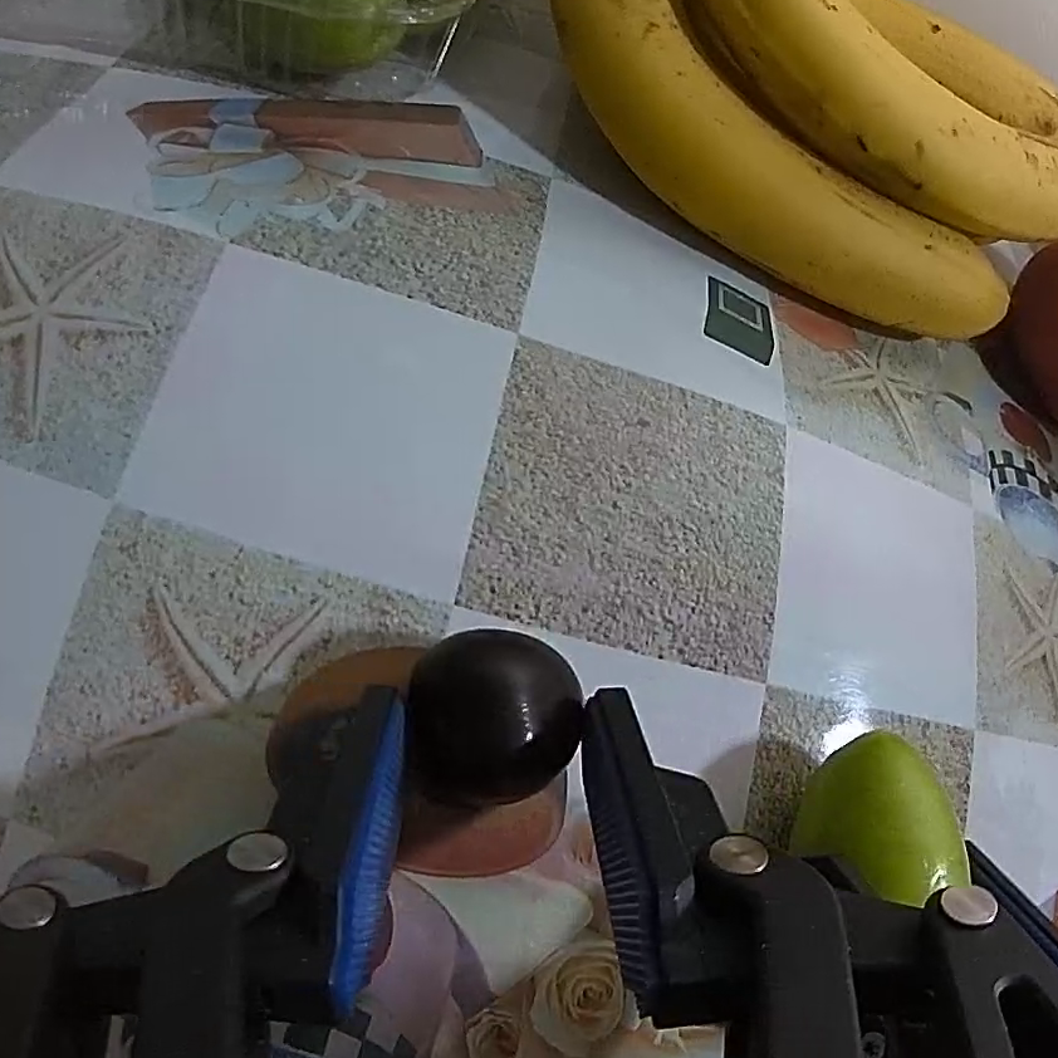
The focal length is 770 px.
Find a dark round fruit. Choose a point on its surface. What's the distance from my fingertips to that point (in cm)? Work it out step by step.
Where the fingertips would meet: pixel (485, 705), depth ~ 13.1 cm
Dark round fruit: pixel (498, 710), depth ~ 11.2 cm
Forward = object depth - fingertip depth = 11.2 - 13.1 = -1.9 cm
Right of the fingertips ~ 0.2 cm
Down from the fingertips ~ -0.4 cm
Straight-line distance = sqrt(forward**2 + right**2 + down**2) = sqrt((-1.9)**2 + 0.2**2 + (-0.4)**2) = 2.0 cm
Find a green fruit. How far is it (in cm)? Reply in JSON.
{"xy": [875, 807], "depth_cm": 11.4}
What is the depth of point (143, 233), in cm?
15.3
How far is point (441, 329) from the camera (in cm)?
16.2
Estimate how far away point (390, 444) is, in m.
0.149
